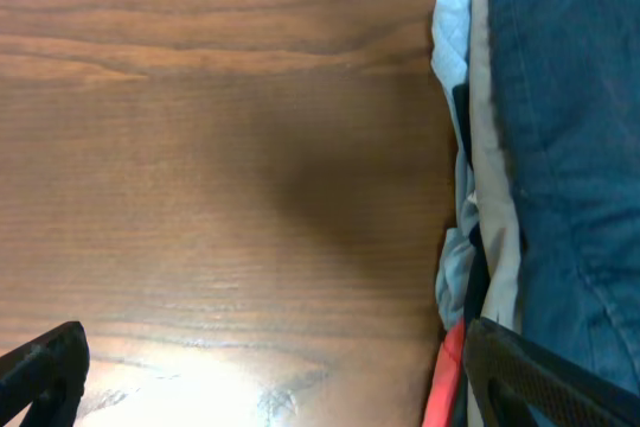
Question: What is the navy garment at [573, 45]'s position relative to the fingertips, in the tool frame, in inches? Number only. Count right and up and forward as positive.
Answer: (6.3, 2.7, 6.0)

